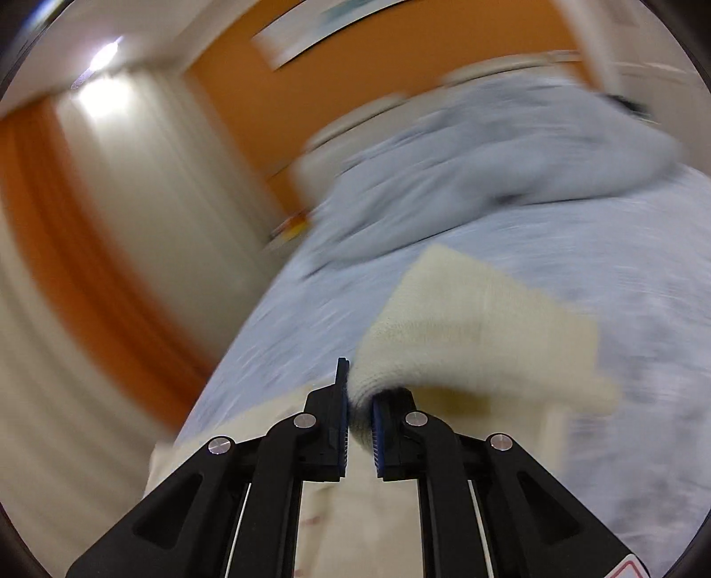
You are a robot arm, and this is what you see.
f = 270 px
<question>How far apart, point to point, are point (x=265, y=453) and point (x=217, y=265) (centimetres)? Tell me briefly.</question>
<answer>roughly 169.4 cm</answer>
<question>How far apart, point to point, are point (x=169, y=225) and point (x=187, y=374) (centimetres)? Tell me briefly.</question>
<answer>roughly 83.9 cm</answer>
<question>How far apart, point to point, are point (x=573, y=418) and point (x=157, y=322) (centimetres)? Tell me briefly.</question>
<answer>roughly 151.3 cm</answer>
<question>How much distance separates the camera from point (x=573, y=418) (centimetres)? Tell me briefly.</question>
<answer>The depth is 20.9 cm.</answer>
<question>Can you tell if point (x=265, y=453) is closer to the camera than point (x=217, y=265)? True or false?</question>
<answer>True.</answer>
